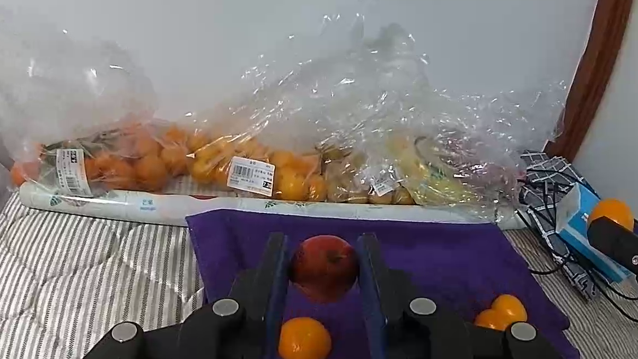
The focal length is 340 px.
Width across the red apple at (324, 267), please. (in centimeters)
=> It measures about 2.4 cm.
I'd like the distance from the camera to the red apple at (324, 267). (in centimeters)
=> It's about 10.9 cm away.
